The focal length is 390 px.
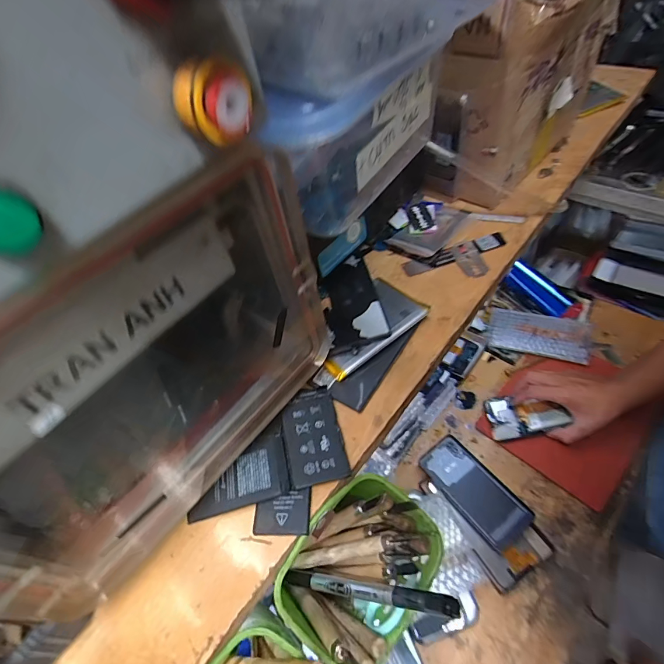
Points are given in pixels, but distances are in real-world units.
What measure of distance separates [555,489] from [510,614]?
0.593 ft

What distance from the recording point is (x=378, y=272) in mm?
352

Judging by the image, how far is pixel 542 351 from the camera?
0.685 m

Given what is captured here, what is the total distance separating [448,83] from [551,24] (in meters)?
0.077

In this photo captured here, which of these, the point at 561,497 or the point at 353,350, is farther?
the point at 561,497

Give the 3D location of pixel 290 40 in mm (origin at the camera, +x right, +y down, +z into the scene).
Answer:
(-19, -133, 178)

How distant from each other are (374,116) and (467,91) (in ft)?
0.508

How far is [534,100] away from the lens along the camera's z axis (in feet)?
1.071

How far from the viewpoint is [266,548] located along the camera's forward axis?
0.230m

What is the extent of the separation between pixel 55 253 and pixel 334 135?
13.1cm

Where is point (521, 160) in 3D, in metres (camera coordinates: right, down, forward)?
(0.179, -0.162, 0.368)

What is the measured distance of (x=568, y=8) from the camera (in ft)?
0.879

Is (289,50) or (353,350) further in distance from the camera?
(353,350)

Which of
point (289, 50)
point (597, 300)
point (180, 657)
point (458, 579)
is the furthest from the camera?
point (597, 300)

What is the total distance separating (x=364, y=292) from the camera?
12.85 inches

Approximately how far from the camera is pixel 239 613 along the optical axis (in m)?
0.212

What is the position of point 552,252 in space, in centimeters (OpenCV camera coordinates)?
(52.6, -18.9, 93.1)

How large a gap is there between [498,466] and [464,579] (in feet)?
0.575

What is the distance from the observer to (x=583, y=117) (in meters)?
0.449

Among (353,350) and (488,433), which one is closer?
(353,350)

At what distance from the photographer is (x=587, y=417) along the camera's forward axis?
1.855ft

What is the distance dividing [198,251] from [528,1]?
10.82 inches

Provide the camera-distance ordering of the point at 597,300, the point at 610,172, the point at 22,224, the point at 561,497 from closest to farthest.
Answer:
1. the point at 22,224
2. the point at 561,497
3. the point at 610,172
4. the point at 597,300
